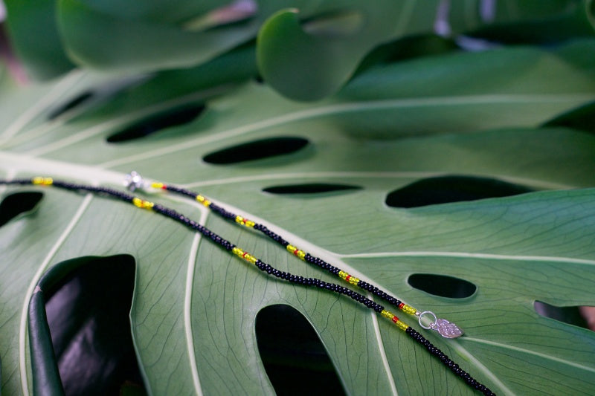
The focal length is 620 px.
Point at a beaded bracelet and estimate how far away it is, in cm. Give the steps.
Location: (300, 254)
Endpoints: (133, 171), (460, 334)
Apparent size = √((460 − 133)² + (334 − 171)²) = 365 px
Actual size ≈ 16.1 cm
Distance = focal length × actual size / apparent size = 620 × 16.1 / 365 = 27.3 cm
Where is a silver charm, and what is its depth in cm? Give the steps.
Location: (441, 326)
Endpoints: (419, 316), (461, 335)
Apparent size = √((461 − 419)² + (335 − 316)²) = 46 px
Actual size ≈ 1.8 cm
Distance = focal length × actual size / apparent size = 620 × 1.8 / 46 = 24.3 cm
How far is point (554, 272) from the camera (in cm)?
25.4
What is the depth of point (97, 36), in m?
0.345
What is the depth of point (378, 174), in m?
0.324
